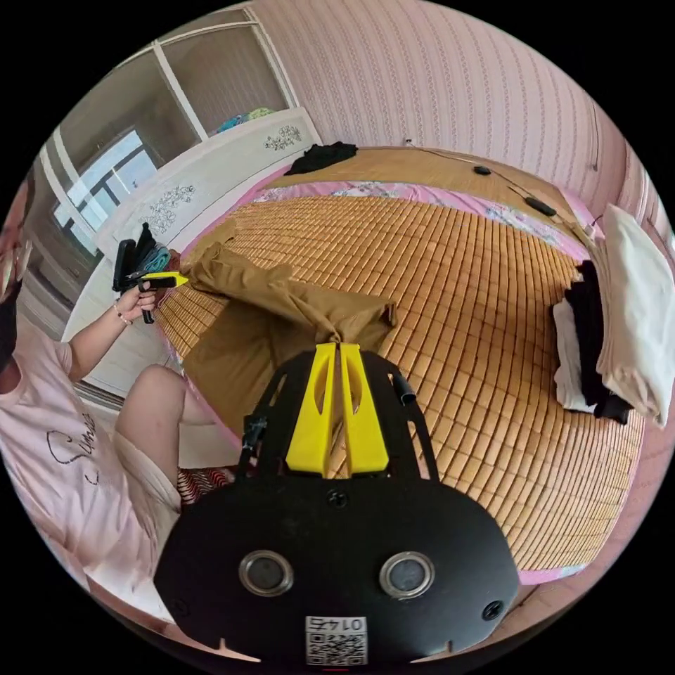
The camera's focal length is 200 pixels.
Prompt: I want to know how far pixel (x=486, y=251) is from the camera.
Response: 41.9 cm

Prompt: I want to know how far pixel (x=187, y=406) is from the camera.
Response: 52.8 cm

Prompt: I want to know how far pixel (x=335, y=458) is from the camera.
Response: 29.4 cm

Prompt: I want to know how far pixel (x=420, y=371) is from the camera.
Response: 32.9 cm

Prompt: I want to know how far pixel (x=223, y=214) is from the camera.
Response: 108.1 cm

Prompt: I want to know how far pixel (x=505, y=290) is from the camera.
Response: 35.6 cm

